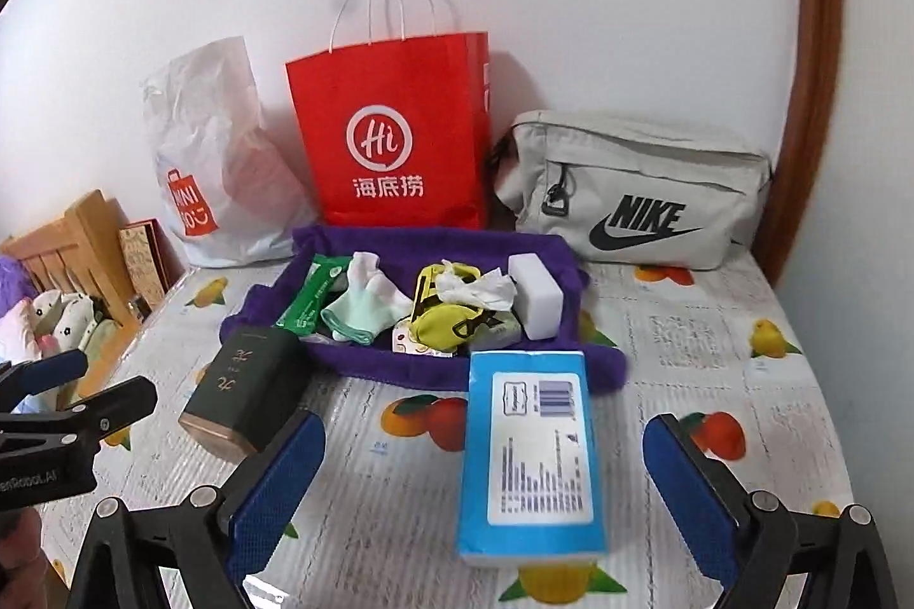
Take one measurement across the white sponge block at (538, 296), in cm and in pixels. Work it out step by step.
Physical size: about 8.8 cm
Edges: (530, 253), (547, 339)
Size in the image = sqrt((547 - 530)^2 + (339 - 253)^2) = 88 px
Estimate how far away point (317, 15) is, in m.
0.41
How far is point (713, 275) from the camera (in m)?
0.46
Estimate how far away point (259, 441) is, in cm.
26.5
